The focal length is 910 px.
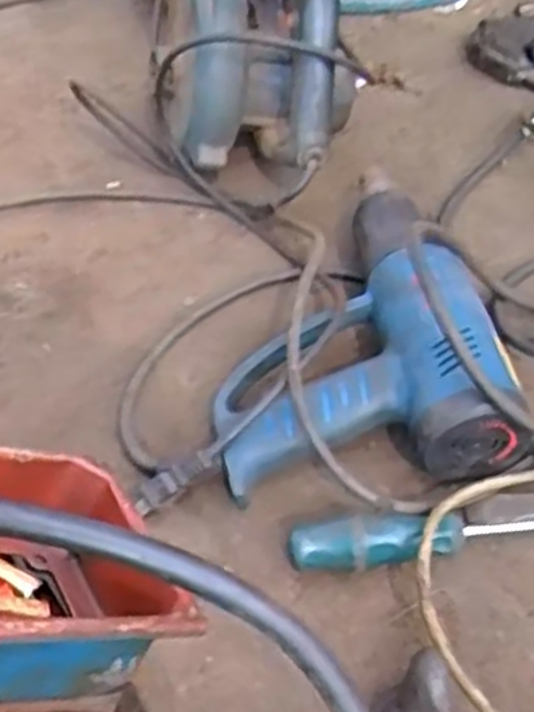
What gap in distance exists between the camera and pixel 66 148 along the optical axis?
0.813 m

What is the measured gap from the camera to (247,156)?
799mm

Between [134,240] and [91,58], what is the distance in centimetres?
28.6

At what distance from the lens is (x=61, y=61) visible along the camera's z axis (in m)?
0.914

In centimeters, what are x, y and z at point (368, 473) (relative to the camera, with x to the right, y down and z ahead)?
(6.2, 7.3, 56.2)

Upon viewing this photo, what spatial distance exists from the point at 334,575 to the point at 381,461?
8.8cm

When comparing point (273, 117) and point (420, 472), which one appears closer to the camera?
point (420, 472)

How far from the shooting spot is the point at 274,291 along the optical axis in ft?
2.230

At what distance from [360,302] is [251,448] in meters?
0.132

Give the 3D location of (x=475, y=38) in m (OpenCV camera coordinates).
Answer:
(0.198, -0.302, 0.860)

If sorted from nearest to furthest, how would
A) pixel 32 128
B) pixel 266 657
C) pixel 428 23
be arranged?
pixel 266 657 → pixel 32 128 → pixel 428 23

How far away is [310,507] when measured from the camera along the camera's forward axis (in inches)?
21.84

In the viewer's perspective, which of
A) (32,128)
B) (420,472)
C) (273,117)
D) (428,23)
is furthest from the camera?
(428,23)

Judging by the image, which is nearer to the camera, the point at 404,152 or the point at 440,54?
the point at 404,152

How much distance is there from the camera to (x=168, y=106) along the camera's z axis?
0.760 m

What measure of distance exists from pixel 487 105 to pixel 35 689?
686 mm

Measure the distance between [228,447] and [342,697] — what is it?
26.7cm

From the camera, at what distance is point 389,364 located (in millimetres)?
564

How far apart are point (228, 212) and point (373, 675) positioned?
395 mm

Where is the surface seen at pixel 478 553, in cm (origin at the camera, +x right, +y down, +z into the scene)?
(12.1, 11.2, 52.2)

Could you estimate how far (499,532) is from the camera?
1.735 feet

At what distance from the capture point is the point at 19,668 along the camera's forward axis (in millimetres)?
279

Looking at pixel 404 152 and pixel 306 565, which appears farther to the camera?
pixel 404 152
